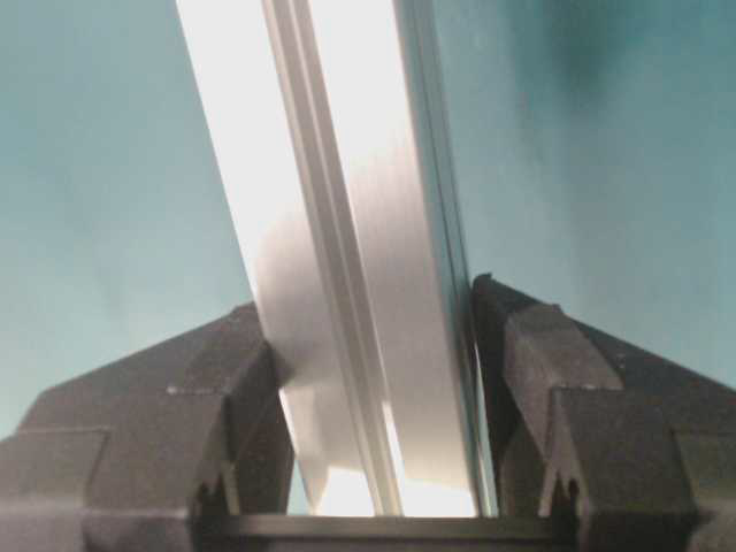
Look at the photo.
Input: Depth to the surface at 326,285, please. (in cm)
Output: 12.1 centimeters
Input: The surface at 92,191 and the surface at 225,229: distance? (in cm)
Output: 6.2 centimeters
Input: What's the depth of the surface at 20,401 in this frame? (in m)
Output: 0.388 meters
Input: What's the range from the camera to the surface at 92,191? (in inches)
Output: 13.1 inches
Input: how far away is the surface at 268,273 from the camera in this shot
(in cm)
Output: 12.1 centimeters
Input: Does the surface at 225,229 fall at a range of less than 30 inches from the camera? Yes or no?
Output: yes
